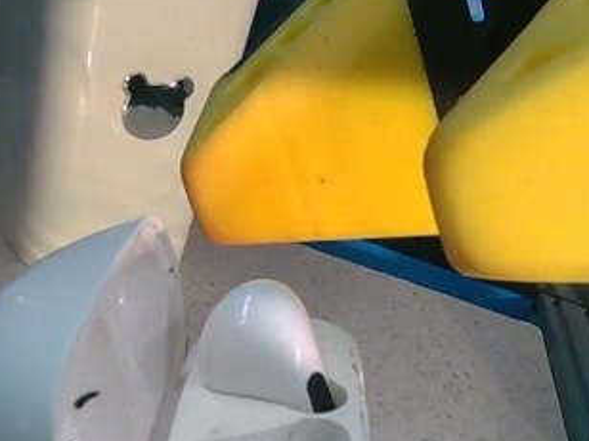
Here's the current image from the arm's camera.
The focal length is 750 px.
Q: To crop this photo so the white earbud near 262,354 stays in but the lid near 62,386 is cut off, which side should I trim from, left or right?
A: Left.
Q: Does a rightward nudge carry the lid near 62,386 away from the centre or toward the centre of the image?
A: Toward the centre.
